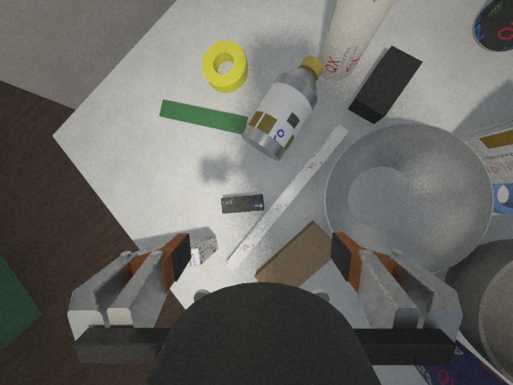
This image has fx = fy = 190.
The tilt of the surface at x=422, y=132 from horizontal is 64 degrees.
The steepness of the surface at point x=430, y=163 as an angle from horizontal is 43 degrees.
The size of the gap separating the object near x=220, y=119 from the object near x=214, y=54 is 1.2 inches.
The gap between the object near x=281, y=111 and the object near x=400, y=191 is 2.4 inches.
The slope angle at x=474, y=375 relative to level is 90 degrees.
